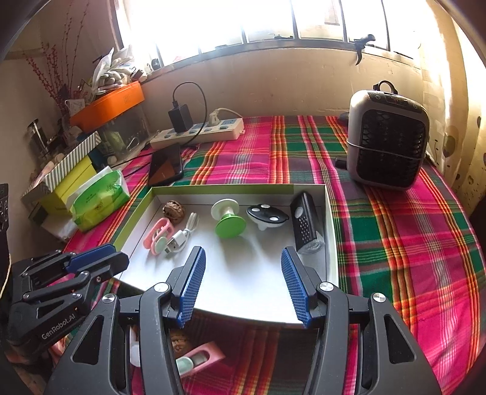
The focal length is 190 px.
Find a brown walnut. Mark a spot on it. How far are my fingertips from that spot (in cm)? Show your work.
Where the fingertips would meet: at (243, 255), depth ~ 12.9 cm
Brown walnut: at (173, 209), depth ~ 22.8 cm
Forward = object depth - fingertip depth = 22.8 - 12.9 = 9.9 cm
Right of the fingertips ~ -8.8 cm
Down from the fingertips ~ -2.9 cm
Straight-line distance = sqrt(forward**2 + right**2 + down**2) = sqrt(9.9**2 + (-8.8)**2 + (-2.9)**2) = 13.6 cm
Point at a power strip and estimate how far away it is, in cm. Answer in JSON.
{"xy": [202, 136], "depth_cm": 40.6}
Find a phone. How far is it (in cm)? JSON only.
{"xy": [165, 167], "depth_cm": 34.9}
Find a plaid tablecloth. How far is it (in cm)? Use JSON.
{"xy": [395, 243], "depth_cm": 15.7}
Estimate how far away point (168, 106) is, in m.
0.530
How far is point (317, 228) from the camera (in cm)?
16.8
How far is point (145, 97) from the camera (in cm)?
50.9
